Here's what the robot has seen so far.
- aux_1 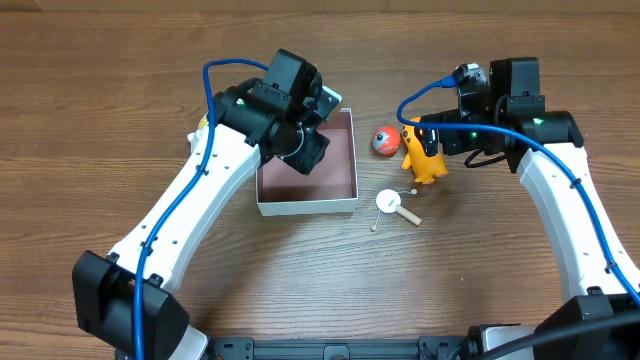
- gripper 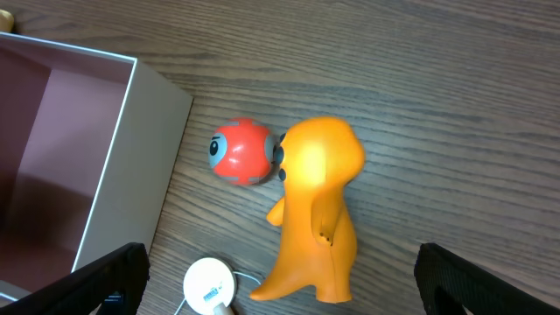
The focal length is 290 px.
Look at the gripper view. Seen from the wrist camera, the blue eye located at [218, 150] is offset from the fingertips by 48mm to the left.
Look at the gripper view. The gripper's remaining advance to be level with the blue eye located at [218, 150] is 138mm.
